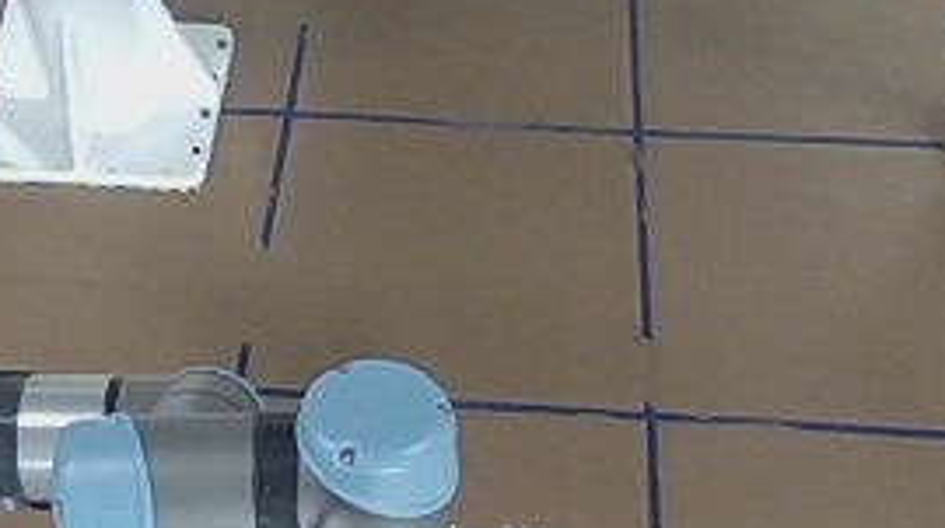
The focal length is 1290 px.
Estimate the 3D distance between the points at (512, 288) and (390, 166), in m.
0.22
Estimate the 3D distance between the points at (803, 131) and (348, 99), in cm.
52.1
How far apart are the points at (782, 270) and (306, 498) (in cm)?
88.5
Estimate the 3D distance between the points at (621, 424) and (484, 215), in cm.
30.4
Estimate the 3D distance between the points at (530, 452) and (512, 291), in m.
0.20
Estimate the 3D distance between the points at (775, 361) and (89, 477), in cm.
84.4
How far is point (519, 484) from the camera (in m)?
1.19
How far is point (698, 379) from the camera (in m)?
1.27
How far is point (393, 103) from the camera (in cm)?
149.6
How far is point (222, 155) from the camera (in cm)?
144.1
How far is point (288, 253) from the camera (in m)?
1.36
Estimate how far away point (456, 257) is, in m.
1.36
